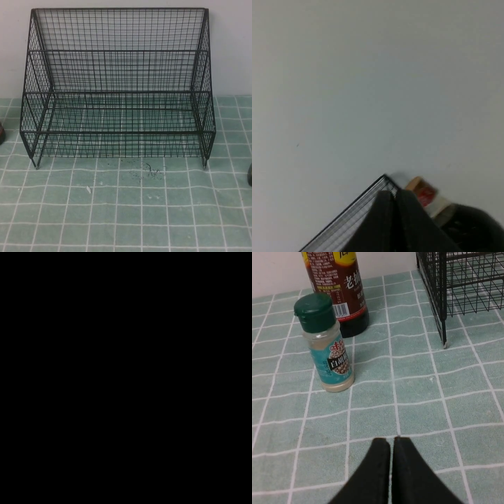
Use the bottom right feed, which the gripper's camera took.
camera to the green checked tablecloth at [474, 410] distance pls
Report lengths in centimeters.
roughly 30.0 cm

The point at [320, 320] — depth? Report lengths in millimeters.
roughly 293 mm

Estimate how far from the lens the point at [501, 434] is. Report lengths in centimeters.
roughly 27.6 cm

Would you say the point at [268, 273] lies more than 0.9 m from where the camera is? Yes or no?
no

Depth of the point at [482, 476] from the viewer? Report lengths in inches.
roughly 9.8 in

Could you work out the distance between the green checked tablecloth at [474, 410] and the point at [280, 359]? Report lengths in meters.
roughly 0.253 m

